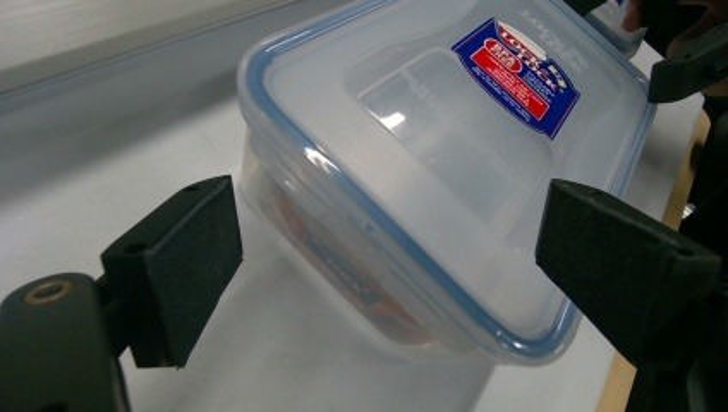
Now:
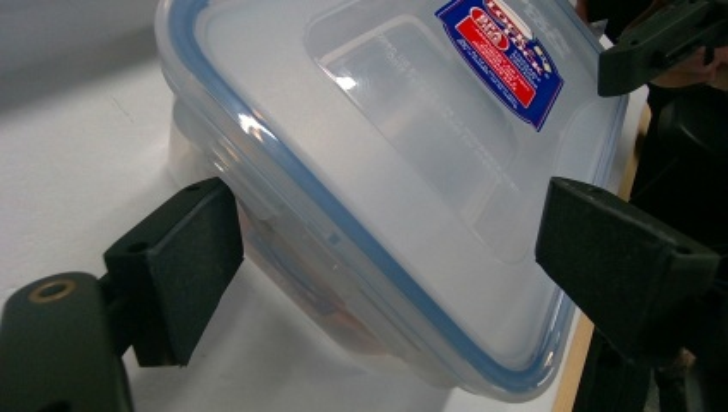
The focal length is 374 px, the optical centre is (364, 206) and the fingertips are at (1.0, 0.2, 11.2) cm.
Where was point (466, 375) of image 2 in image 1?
[481, 339]
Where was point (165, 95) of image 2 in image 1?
[242, 127]
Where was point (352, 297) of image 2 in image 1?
[385, 277]
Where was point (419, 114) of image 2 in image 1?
[439, 132]
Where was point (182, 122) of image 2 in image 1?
[256, 146]
